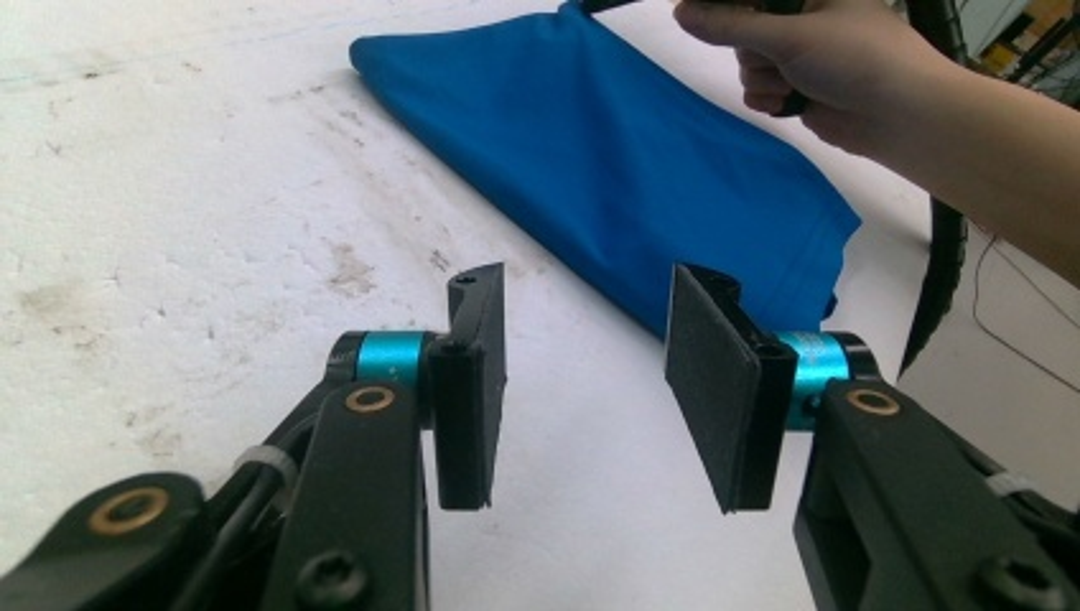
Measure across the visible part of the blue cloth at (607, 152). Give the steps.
Actual size ≈ 22.4 cm
Opposite edges: (449, 34), (824, 315)
Size in the image = √((824 − 449)² + (315 − 34)²) = 469 px
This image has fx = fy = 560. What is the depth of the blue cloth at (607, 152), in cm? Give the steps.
Depth = focal length × actual size / size in the image = 560 × 22.4 / 469 = 26.7 cm
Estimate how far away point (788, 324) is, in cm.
23.6
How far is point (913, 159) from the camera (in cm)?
29.1
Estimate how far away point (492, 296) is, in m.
0.099
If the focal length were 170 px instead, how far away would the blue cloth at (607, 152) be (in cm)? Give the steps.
Depth = focal length × actual size / size in the image = 170 × 22.4 / 469 = 8.1 cm
